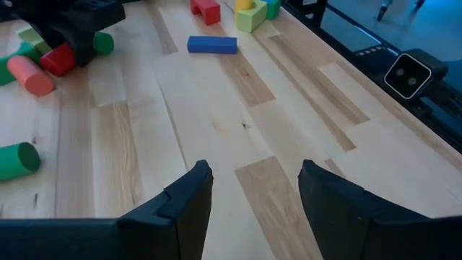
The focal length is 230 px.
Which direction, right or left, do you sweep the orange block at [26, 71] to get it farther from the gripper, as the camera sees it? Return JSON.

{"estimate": "left"}

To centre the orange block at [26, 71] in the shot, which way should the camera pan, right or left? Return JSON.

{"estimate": "left"}

